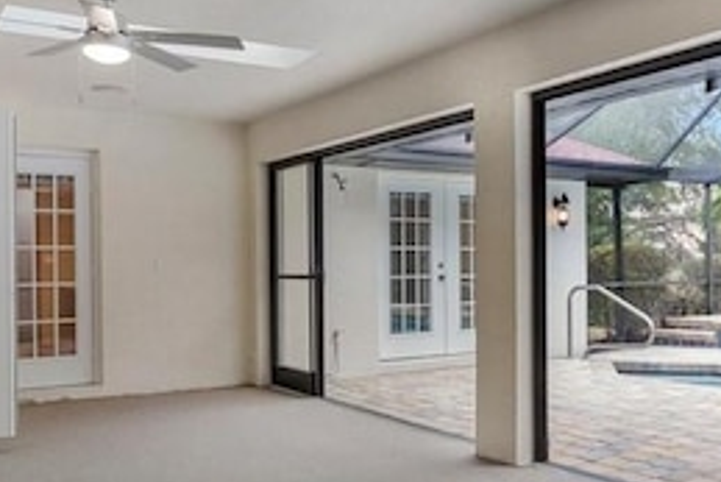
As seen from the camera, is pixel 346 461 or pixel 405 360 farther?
pixel 405 360

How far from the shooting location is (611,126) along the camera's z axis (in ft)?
41.2

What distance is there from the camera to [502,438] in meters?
4.70

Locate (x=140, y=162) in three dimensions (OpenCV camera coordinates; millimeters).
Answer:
(-1943, -694, 7907)

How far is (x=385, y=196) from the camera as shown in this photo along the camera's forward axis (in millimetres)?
9228

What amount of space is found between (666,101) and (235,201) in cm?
671

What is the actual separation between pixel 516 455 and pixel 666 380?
3.78 meters

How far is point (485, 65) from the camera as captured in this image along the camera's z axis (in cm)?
486

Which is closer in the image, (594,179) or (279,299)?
(279,299)

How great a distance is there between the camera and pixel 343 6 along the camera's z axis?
451 cm

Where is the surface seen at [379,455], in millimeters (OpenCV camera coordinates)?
(141, 1324, 5044)

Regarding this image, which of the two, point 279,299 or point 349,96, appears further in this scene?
point 279,299

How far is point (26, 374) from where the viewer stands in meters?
7.59

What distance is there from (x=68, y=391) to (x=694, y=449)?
539 cm

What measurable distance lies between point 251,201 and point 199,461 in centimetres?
363

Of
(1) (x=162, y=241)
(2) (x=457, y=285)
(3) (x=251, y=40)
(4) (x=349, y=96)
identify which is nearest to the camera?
(3) (x=251, y=40)

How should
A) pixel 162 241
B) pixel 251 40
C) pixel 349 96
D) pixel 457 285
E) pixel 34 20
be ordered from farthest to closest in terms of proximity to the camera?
pixel 457 285, pixel 162 241, pixel 349 96, pixel 251 40, pixel 34 20

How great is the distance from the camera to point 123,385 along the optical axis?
777 cm

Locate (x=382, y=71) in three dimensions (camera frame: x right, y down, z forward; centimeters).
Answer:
(19, -119, 591)

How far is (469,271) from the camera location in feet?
31.4

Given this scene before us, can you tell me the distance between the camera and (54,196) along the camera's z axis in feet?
25.5

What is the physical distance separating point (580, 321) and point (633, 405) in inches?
152

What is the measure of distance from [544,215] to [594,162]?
495 centimetres
